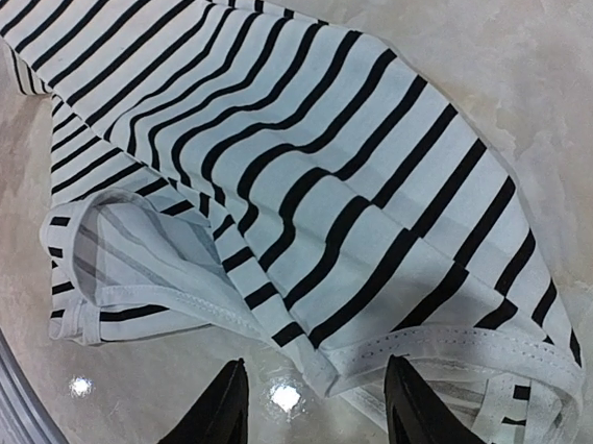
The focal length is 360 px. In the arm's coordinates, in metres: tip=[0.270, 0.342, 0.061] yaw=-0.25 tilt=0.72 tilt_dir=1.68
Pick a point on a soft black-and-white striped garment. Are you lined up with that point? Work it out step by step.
Soft black-and-white striped garment: pixel (371, 236)
Where the gripper would land if it went straight down: (340, 355)
Gap right in the image ≈ 0.013 m
Gap up in the image ≈ 0.043 m
Image right, in the arm's axes = (cos(yaw), sin(yaw)) = (cos(-0.25), sin(-0.25)) = (0.969, -0.247)
Image up, in the arm's axes = (-sin(yaw), cos(yaw)) = (0.247, 0.969)
Move = gap right × image right + gap up × image up = 0.013 × (0.969, -0.247) + 0.043 × (0.247, 0.969) = (0.023, 0.038) m
Goal = tip + move = (0.270, 0.342) + (0.023, 0.038) = (0.293, 0.380) m
Length of the move = √(0.023² + 0.038²) = 0.044 m
Lined up (within 0.02 m)? 0.044 ≥ 0.02, so no
